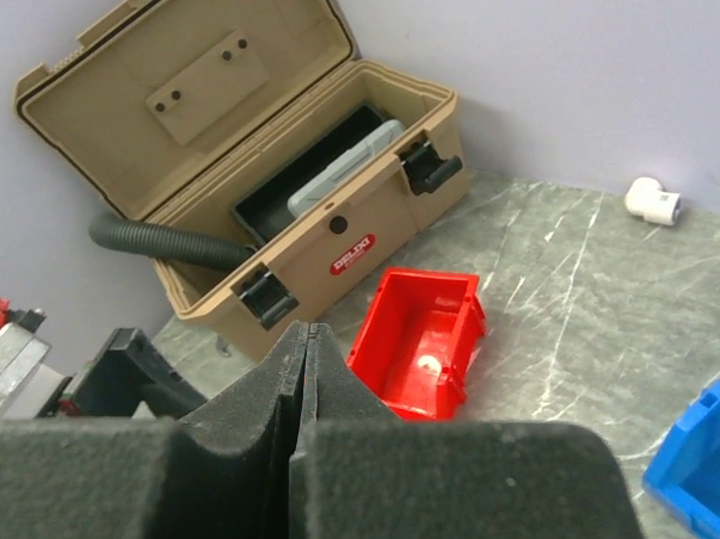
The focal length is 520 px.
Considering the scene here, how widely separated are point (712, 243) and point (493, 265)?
24.0cm

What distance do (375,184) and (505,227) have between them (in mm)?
209

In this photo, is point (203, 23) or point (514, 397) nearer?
point (514, 397)

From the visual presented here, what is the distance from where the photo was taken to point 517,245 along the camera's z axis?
70.2cm

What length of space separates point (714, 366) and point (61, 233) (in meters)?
0.834

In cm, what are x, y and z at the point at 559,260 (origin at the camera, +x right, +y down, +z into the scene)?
(24.9, -1.1, 66.4)

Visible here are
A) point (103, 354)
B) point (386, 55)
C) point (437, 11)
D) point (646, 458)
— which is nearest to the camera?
point (103, 354)

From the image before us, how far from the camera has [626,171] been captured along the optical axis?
663 millimetres

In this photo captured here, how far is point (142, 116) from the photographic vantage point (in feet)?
2.359

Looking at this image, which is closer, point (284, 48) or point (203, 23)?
point (203, 23)

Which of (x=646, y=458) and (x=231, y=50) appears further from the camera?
(x=231, y=50)

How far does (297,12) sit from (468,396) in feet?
1.952

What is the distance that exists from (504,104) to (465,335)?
326mm

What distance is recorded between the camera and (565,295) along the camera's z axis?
63.2 cm

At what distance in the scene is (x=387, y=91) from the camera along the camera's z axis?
77.1cm

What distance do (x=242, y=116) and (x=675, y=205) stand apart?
0.592 metres

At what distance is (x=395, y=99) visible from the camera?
2.509 ft

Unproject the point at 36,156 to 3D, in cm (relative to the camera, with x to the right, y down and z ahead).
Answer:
(-45.0, -15.7, 68.9)

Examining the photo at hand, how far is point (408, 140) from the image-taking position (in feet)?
2.110

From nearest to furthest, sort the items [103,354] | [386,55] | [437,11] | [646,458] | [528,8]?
1. [103,354]
2. [646,458]
3. [528,8]
4. [437,11]
5. [386,55]

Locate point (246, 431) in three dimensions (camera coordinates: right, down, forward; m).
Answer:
(-0.016, 0.022, 0.071)

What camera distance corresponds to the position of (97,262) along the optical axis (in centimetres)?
79.3

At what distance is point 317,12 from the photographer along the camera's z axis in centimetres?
77.6
